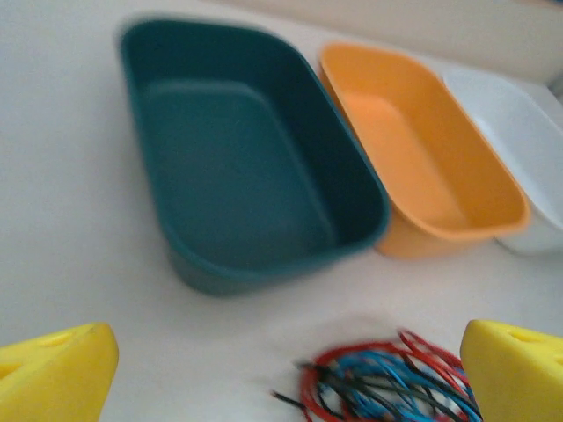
<question>Please identify which of the surface at (x=369, y=257) and the surface at (x=32, y=385) is nearest the camera.</question>
<answer>The surface at (x=32, y=385) is in front.</answer>
<question>How far is the surface at (x=318, y=381) from me, looking through this camera?</question>
<answer>22.2 centimeters or so.</answer>
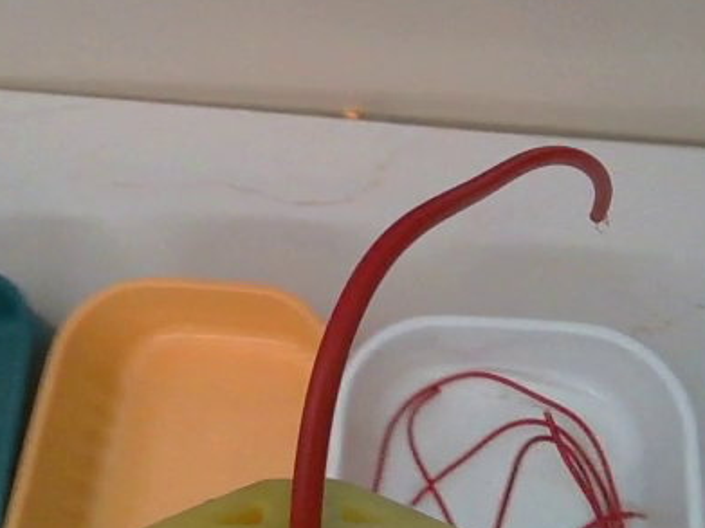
<question>Please identify which of the surface at (x=651, y=78) and the surface at (x=118, y=245) is nearest the camera.</question>
<answer>The surface at (x=651, y=78) is in front.</answer>
<question>How far is the surface at (x=460, y=323) from me, looking through this camera?</question>
<answer>35.8 centimeters or so.</answer>
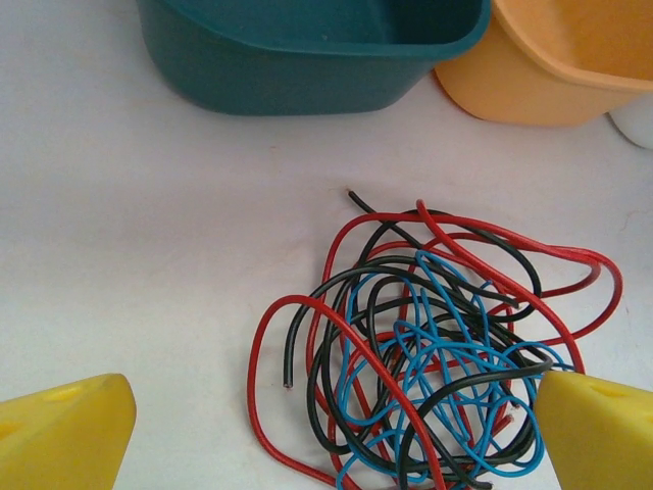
<question>Please identify which of the surface at (x=212, y=343) and the surface at (x=320, y=112) is nearest the camera.</question>
<answer>The surface at (x=212, y=343) is in front.</answer>
<question>How far is the surface at (x=565, y=471) from me, looking through this camera?</question>
<answer>8.4 centimeters or so.</answer>
